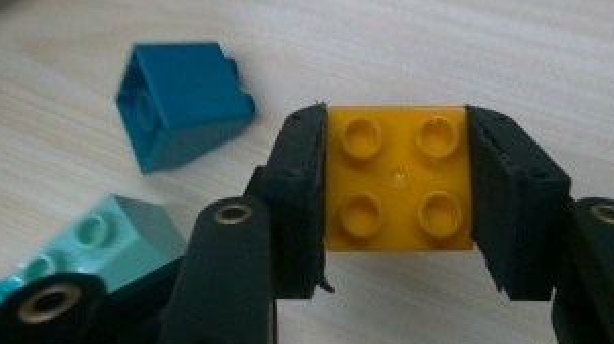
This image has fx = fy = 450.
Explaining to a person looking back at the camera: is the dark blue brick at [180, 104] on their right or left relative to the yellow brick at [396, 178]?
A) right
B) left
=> A
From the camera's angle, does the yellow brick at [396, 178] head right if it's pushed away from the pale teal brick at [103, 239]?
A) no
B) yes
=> B
